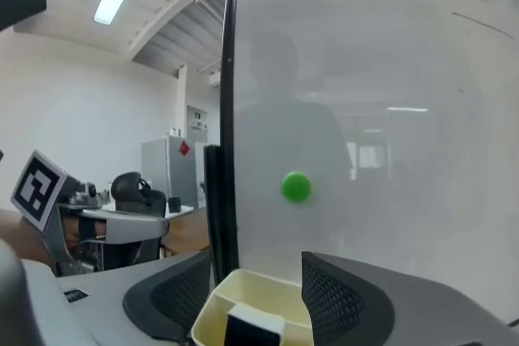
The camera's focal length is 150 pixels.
How far is the green magnet at pixel x=298, y=188 from where the picture was taken, in meters?
Answer:
Roughly 0.174 m.
Tell me if the green magnet at pixel x=298, y=188 would slide into a 0.067 m opening without touching the sides. (Y/N)
Answer:
Y.
